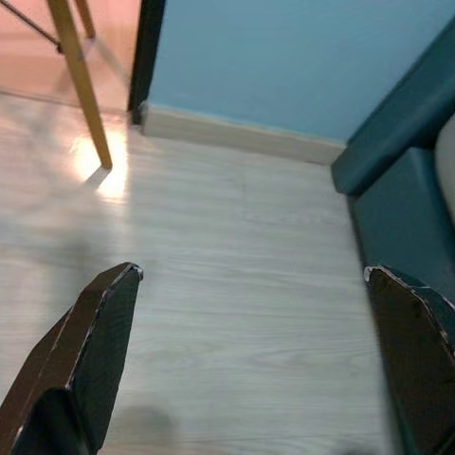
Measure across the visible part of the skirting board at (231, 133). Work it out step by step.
Physical span ≈ 47.1 cm
Edge pixels: (143, 119), (340, 151)
Span in the image = √((340 − 143)² + (151 − 119)²) = 200 px
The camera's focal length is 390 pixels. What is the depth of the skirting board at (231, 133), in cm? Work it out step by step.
Depth = focal length × physical span / span in the image = 390 × 47.1 / 200 = 91.8 cm
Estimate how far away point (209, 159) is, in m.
0.892
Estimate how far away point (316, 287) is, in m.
0.798
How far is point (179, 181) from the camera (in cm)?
83.2
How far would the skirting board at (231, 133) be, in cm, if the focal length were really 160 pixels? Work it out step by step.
Depth = focal length × physical span / span in the image = 160 × 47.1 / 200 = 37.7 cm
